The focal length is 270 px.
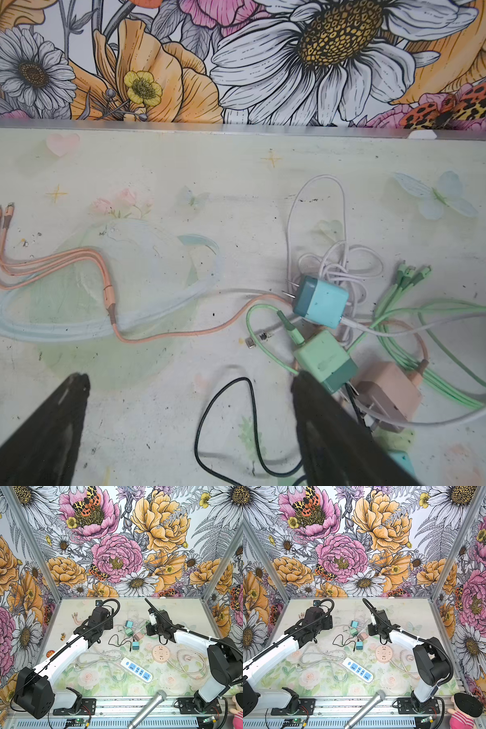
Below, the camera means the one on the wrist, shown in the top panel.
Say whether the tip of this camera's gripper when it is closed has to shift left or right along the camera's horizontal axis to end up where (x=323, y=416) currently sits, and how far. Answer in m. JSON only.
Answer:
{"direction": "right", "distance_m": 0.040}

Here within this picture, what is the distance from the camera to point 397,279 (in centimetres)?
38.6

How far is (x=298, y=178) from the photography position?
441 mm

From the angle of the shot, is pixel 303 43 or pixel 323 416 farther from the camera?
pixel 303 43

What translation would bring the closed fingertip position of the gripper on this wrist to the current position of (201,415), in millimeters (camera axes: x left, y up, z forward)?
(24, -113, 180)

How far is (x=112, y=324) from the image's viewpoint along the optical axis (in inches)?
11.26

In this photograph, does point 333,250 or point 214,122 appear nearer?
point 333,250

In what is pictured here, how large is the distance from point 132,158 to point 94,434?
0.33m

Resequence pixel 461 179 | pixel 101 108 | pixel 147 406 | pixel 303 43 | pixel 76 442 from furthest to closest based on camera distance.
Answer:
1. pixel 461 179
2. pixel 101 108
3. pixel 303 43
4. pixel 147 406
5. pixel 76 442

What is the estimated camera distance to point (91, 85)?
391 millimetres

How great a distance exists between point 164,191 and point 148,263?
10.8cm

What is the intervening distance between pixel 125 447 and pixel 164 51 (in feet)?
1.50

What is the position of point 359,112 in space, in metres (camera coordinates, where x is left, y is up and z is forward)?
(-0.195, 0.216, 0.519)

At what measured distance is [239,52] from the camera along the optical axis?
15.47 inches

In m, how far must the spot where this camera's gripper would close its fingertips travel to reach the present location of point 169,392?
0.21

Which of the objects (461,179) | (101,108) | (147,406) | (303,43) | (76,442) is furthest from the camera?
(461,179)

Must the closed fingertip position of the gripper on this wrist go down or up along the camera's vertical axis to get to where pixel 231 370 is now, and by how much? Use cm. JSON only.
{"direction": "down", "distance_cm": 7.9}

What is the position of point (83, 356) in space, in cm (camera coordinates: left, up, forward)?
(17.1, -11.4, 26.8)

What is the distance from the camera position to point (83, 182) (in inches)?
14.18

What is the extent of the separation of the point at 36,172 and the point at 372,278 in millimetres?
485

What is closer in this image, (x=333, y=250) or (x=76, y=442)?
(x=76, y=442)

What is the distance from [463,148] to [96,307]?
2.057 ft

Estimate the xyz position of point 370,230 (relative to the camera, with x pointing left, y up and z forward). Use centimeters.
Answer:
(-17.1, 1.8, 42.0)

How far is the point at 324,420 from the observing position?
81mm

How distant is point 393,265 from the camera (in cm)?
40.2

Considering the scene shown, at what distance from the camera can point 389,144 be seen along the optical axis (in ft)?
1.68

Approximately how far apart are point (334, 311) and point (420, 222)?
0.23m
